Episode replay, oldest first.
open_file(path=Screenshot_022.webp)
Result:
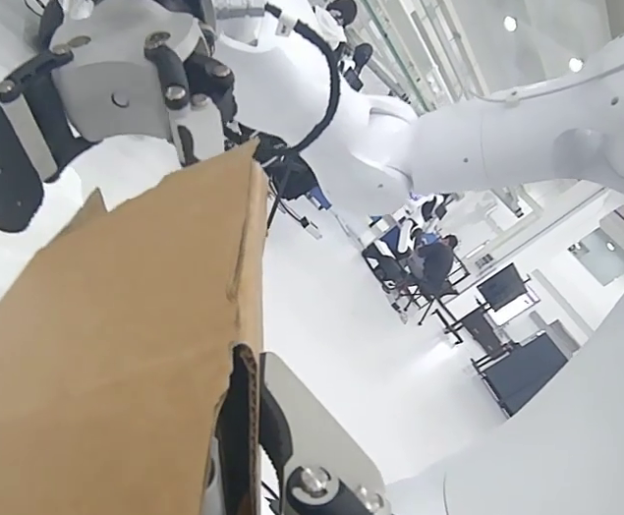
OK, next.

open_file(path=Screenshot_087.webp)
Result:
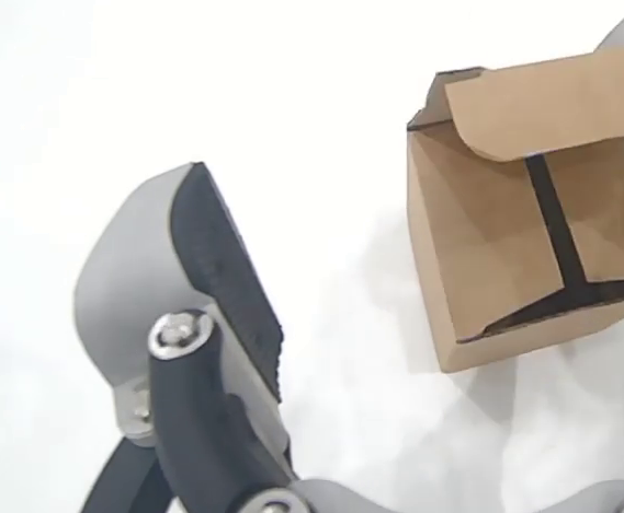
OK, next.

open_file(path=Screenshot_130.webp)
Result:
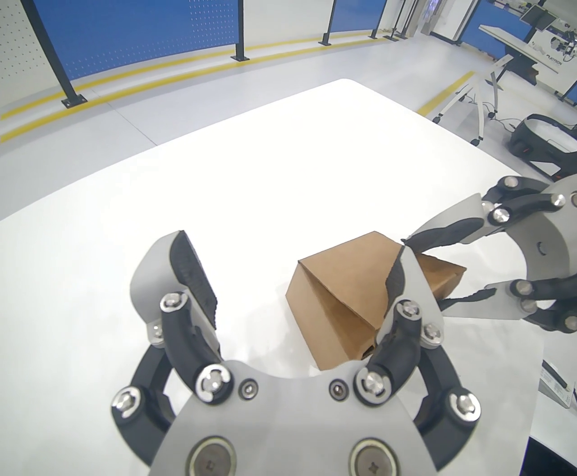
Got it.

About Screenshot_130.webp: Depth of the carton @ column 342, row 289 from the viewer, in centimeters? ~13.9 centimetres.
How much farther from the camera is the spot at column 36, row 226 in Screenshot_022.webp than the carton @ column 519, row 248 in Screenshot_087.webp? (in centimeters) 27.7 centimetres.
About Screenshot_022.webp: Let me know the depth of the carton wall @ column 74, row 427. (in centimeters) ~6.9 centimetres.
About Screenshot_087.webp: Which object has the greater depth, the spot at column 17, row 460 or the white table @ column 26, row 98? The white table @ column 26, row 98.
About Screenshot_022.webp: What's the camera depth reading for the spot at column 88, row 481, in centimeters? ~6.1 centimetres.
